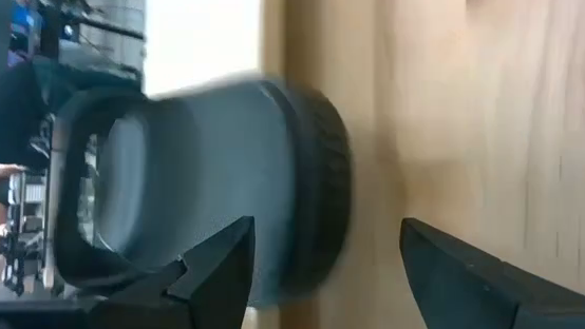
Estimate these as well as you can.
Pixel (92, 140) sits nineteen centimetres from the camera.
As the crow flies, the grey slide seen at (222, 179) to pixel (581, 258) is twelve centimetres.
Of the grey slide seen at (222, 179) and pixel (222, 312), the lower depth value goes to pixel (222, 312).
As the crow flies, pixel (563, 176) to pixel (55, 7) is three hundred twenty-nine centimetres.
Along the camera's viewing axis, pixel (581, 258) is nine centimetres out.
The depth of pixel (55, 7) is two hundred fifty-seven centimetres.
